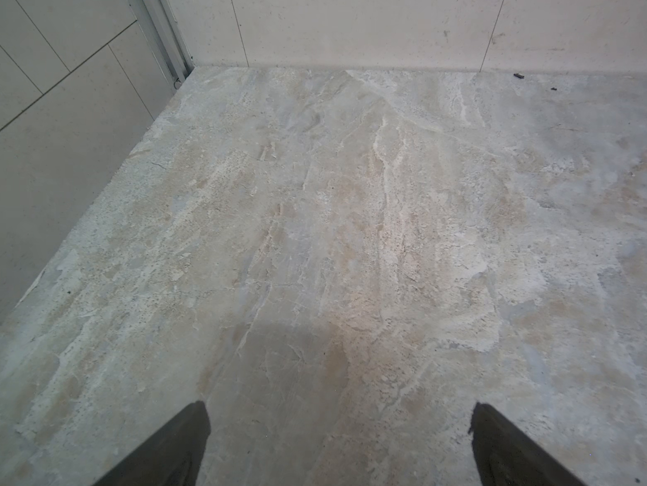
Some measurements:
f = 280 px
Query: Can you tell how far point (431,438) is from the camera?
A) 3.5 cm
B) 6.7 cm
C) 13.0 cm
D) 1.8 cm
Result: C
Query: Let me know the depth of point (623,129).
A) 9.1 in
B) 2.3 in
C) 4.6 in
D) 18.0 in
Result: A
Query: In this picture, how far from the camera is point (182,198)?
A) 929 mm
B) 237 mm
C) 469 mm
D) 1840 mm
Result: B
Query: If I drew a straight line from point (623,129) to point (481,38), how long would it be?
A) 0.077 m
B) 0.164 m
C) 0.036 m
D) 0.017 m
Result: B
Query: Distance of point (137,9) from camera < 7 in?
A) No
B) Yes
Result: A
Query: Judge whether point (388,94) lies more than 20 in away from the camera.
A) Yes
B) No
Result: B
